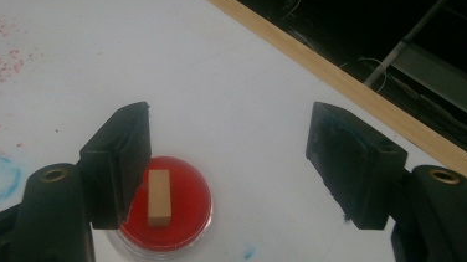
<question>Can I get the width of the small tan wooden block @ (159, 204)? [cm]</question>
<answer>Probably around 1.4 centimeters.</answer>
<question>Length of the small tan wooden block @ (159, 204)? [cm]</question>
<answer>Roughly 3.8 centimeters.</answer>
